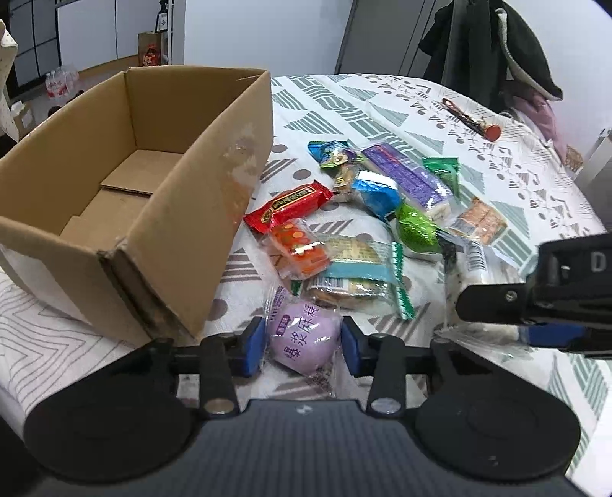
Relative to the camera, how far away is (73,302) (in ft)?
0.341

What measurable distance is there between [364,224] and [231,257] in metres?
0.109

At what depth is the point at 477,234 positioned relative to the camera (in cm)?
21.6

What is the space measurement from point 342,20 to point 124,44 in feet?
5.521

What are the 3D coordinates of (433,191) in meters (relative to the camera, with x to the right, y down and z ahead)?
(0.121, -0.058, 0.238)

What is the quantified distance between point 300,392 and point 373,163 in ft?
0.735

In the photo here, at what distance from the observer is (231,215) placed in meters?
0.165

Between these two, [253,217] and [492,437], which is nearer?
[492,437]

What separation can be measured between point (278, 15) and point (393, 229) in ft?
4.606

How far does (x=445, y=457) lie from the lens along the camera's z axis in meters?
0.040

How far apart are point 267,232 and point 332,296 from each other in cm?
6.7

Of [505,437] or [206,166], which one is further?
[206,166]

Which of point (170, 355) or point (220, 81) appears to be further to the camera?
point (220, 81)

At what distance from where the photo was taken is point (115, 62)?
149.2cm

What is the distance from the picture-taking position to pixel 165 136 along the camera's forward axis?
245 mm

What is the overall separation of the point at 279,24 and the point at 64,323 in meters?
1.507

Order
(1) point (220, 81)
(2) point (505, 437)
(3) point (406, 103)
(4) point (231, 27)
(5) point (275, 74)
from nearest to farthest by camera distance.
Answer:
(2) point (505, 437) → (1) point (220, 81) → (3) point (406, 103) → (4) point (231, 27) → (5) point (275, 74)

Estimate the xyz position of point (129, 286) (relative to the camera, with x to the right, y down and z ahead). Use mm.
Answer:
(-60, 11, 85)

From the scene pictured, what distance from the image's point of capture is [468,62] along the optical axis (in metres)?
0.558

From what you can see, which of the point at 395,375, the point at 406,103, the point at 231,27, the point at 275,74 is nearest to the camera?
the point at 395,375

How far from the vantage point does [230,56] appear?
109.8 cm

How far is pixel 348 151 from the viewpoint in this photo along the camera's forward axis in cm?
27.1

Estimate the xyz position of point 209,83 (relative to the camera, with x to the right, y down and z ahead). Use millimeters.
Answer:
(-80, -146, 203)
